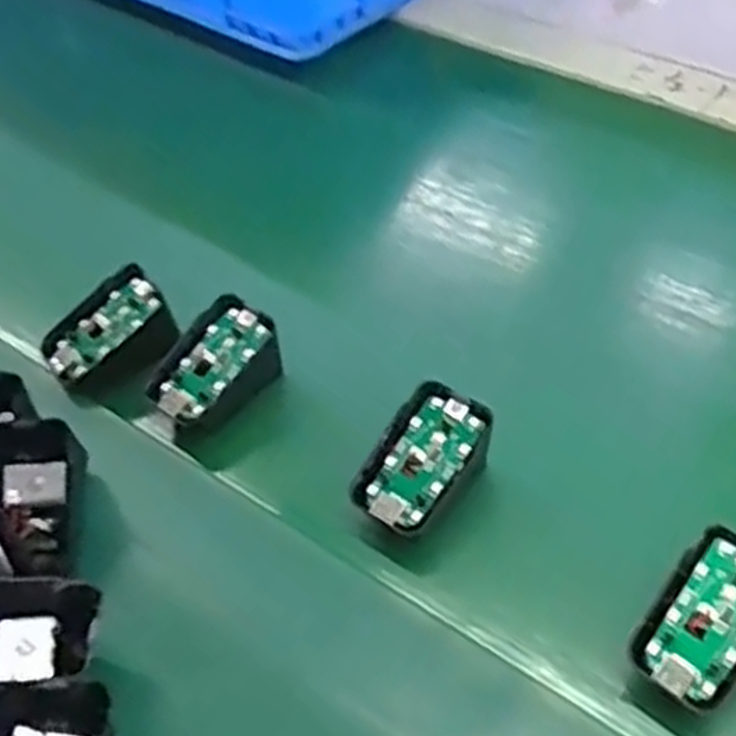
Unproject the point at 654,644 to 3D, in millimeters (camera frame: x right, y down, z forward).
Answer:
(114, 110, 378)

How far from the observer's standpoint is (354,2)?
0.735 m

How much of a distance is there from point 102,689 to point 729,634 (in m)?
0.241

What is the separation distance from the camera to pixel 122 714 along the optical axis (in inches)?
14.93

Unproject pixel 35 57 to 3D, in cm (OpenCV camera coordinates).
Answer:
(-31.0, -29.4, 95.0)

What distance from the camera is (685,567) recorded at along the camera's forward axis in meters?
0.386

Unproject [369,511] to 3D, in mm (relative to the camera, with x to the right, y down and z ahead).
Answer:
(2, 65, 443)

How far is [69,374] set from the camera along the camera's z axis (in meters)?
0.525

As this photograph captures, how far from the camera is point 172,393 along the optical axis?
506 mm

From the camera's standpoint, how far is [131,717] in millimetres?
385

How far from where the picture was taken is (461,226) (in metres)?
0.592

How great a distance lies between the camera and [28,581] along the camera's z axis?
0.407 meters

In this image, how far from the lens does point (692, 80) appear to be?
2.197ft

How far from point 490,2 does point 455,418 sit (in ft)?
1.582
